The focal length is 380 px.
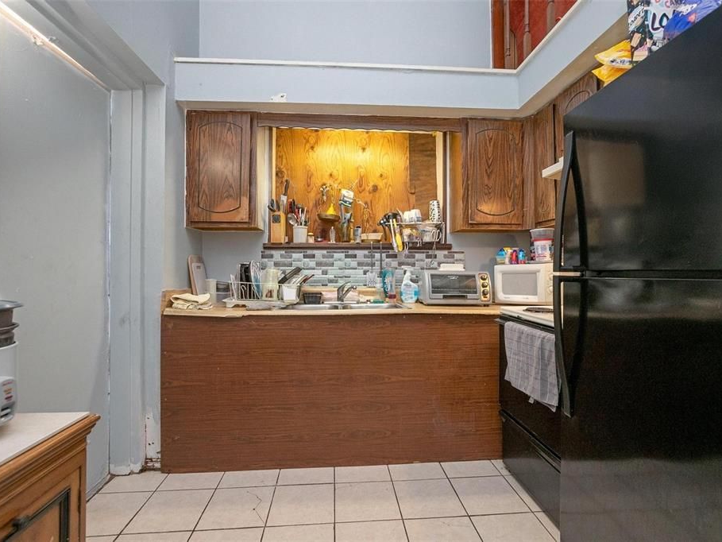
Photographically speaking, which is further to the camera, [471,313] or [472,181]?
[472,181]

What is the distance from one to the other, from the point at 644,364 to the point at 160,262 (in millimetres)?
2125

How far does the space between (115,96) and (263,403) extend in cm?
178

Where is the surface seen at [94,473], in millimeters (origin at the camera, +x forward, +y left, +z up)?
(1857, 1284, -974)

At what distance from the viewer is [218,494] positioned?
5.97ft

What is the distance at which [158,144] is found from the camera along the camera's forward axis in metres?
2.08

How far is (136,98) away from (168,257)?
856 millimetres

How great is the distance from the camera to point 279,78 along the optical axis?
91.6 inches

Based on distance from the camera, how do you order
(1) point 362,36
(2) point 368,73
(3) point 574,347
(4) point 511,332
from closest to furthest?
(3) point 574,347 < (4) point 511,332 < (2) point 368,73 < (1) point 362,36

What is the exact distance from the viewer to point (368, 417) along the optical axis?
6.81ft

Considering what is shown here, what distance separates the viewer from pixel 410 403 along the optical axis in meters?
2.09

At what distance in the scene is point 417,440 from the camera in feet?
6.88

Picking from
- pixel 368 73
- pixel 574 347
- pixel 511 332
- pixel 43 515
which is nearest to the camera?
pixel 43 515

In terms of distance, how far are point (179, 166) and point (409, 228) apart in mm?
1562

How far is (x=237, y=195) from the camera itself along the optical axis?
7.95 ft

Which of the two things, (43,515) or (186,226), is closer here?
(43,515)

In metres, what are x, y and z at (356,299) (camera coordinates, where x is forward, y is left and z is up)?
(2.69, 0.03, -0.20)

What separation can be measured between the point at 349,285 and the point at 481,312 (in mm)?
922

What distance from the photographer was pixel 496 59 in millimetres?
2905

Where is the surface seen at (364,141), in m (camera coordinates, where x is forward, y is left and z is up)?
(2.96, -0.03, 0.99)

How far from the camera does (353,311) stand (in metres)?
2.09

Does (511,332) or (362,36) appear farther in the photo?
(362,36)

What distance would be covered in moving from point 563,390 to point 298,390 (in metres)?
1.30
